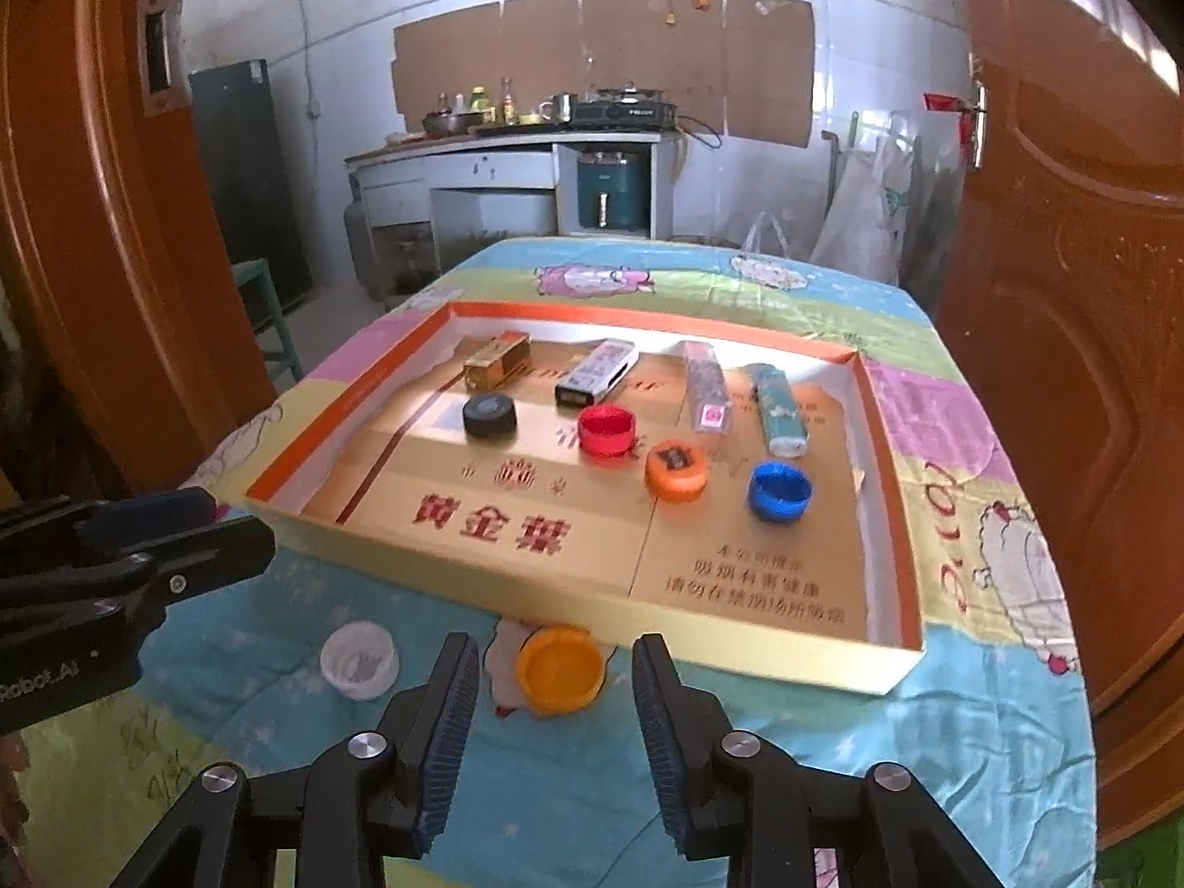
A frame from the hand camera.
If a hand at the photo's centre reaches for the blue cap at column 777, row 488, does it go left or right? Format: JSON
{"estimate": "right"}
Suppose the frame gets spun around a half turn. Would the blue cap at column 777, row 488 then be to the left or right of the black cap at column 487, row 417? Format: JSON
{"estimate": "left"}
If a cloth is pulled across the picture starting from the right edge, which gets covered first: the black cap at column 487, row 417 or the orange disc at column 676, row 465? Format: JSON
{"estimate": "the orange disc"}
